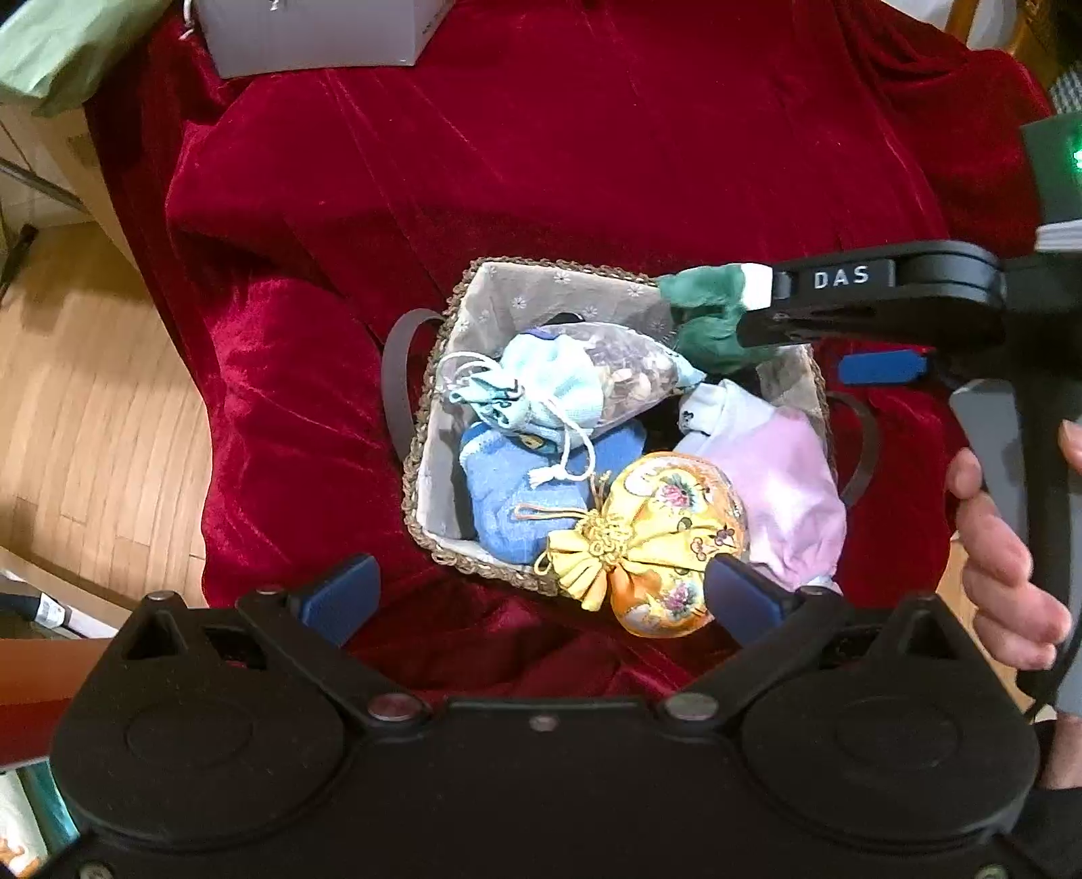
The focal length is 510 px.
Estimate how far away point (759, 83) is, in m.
0.322
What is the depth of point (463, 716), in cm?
6.2
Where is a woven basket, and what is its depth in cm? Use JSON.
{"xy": [505, 297], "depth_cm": 25.8}
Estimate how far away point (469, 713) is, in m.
0.063
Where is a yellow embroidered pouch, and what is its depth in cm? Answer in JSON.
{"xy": [640, 550], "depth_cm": 16.8}
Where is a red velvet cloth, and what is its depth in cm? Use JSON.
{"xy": [291, 211], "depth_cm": 23.8}
